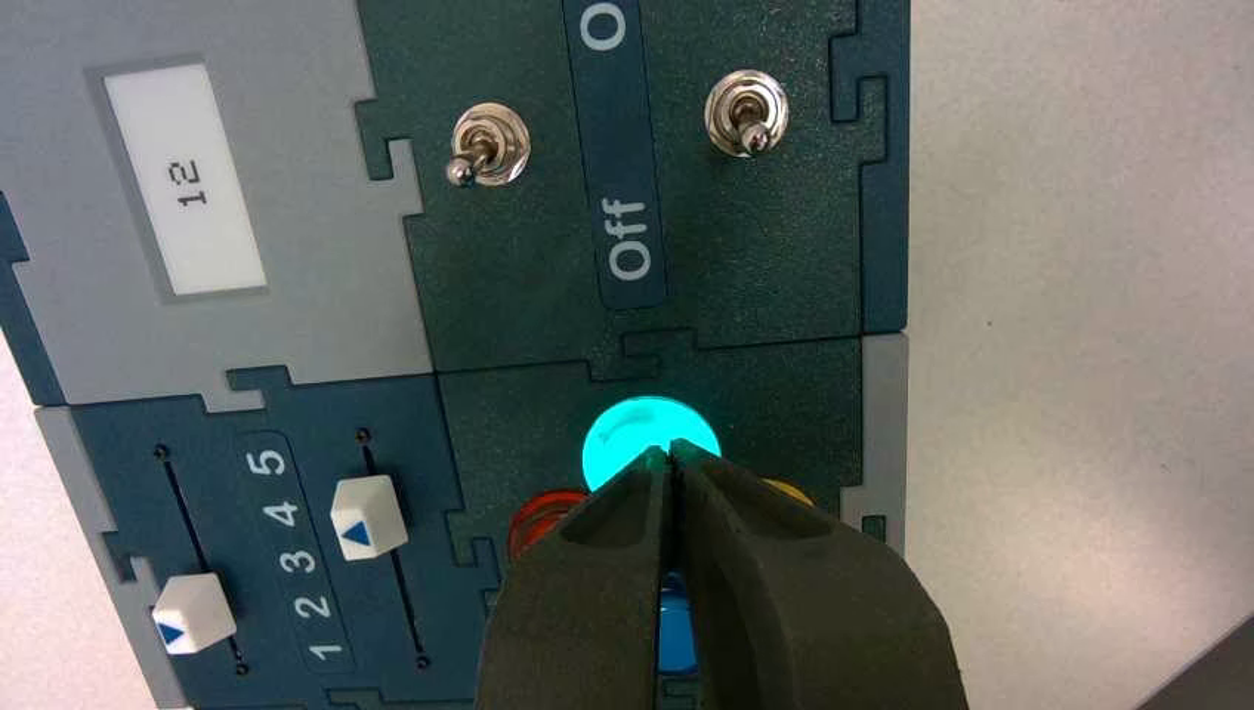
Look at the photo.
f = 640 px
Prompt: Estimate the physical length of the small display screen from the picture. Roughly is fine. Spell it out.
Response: Two inches.

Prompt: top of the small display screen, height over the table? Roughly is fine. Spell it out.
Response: Three inches.

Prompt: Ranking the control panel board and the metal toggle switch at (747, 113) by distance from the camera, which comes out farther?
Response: The control panel board.

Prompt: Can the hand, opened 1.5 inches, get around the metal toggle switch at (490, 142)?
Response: Yes.

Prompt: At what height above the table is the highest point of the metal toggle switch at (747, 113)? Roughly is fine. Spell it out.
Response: Four inches.

